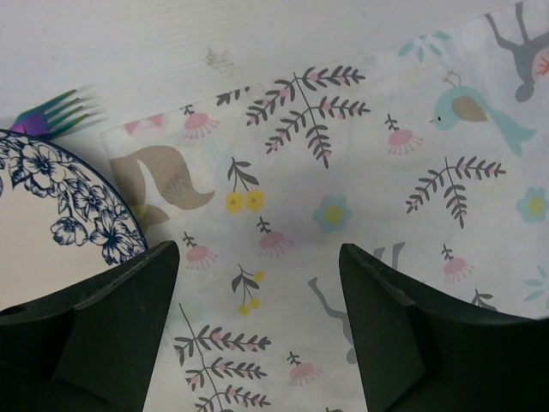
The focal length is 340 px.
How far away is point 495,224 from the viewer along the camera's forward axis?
0.24 meters

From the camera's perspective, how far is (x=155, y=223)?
0.24m

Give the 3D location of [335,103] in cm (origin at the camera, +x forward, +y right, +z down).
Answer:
(23.3, 4.5, -7.5)

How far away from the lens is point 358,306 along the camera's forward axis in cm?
11.8

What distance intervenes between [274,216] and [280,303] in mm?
64

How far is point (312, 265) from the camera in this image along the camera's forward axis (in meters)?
0.24

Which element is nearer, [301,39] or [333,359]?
[301,39]

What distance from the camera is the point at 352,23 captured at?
0.23 meters

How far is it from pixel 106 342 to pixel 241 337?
17.3cm

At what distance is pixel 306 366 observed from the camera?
0.25 m

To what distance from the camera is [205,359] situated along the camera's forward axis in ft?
0.82

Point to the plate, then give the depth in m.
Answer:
[51,215], 0.235 m

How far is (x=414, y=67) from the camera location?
23.1cm

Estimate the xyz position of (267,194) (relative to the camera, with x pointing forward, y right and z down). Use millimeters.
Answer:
(238, -3, -12)

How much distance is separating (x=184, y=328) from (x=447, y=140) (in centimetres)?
23.3

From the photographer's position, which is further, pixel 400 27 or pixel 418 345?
pixel 400 27

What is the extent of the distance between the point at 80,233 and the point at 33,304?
174 mm
